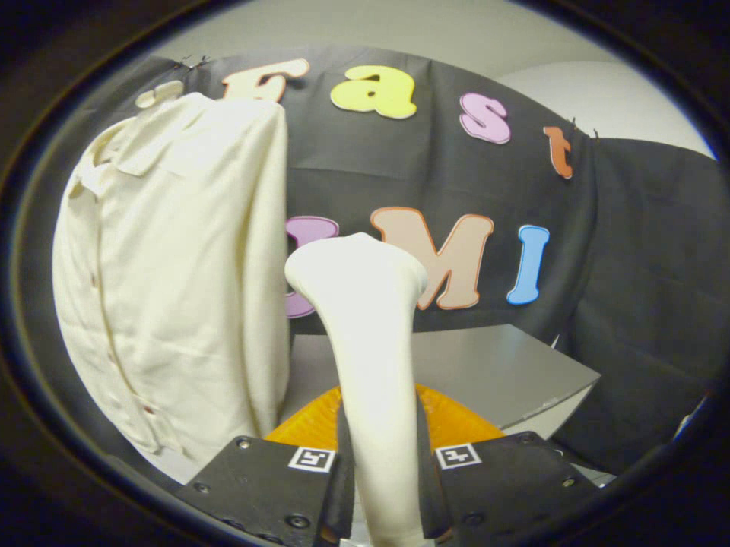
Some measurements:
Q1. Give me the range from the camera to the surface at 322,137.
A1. about 20.5 in

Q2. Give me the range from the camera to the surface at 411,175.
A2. about 22.7 in

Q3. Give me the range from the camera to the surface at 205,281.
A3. about 6.8 in

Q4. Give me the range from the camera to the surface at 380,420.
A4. about 3.7 in

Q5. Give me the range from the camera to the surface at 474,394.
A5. about 11.6 in

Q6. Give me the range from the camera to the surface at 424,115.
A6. about 21.2 in

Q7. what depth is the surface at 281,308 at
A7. about 9.5 in

